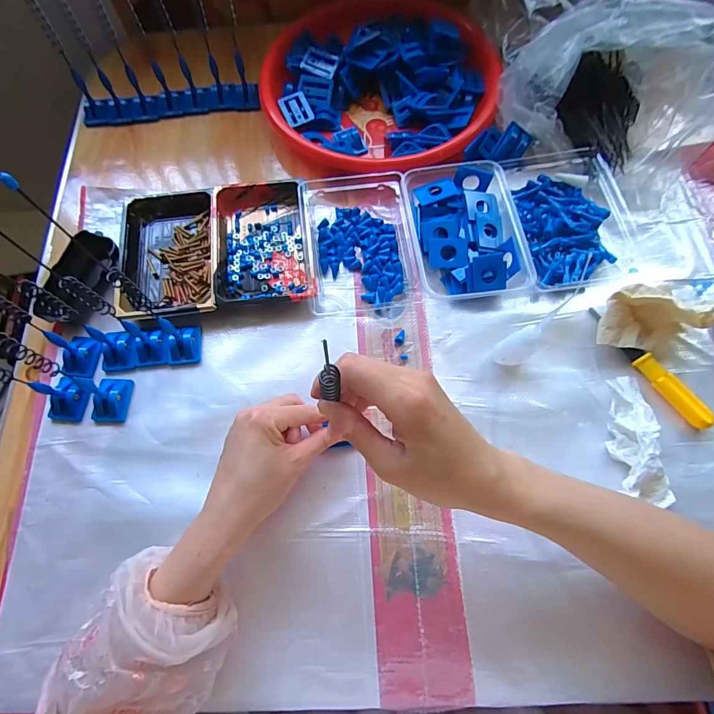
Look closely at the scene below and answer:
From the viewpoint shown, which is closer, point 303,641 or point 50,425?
point 303,641

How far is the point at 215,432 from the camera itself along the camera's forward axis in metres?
0.376

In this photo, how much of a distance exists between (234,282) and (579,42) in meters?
0.455

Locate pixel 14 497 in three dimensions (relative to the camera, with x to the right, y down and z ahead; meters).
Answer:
(-0.329, 0.135, 0.352)

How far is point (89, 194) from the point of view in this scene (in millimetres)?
479

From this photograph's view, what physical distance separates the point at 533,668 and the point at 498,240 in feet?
1.320

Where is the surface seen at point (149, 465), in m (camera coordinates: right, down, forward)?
(-0.201, 0.106, 0.361)

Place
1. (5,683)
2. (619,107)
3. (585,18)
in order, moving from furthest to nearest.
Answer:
(619,107) → (585,18) → (5,683)

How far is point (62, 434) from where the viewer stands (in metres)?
0.374

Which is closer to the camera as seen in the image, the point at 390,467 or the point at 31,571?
the point at 390,467

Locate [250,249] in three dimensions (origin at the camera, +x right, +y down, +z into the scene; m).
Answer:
(-0.125, -0.124, 0.451)

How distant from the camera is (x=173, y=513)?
0.344m

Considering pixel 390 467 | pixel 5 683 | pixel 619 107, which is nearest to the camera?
pixel 390 467

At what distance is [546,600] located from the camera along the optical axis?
1.085 ft

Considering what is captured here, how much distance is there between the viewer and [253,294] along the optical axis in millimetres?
430

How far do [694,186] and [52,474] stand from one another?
77.5cm

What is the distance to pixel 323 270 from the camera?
44.5 centimetres

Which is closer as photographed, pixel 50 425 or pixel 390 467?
pixel 390 467

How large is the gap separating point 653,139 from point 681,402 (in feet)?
1.008

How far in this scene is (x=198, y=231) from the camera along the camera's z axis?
1.516ft

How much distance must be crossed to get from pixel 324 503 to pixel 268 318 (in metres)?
0.204

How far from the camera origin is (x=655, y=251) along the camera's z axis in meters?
0.455

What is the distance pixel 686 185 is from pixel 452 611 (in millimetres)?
547
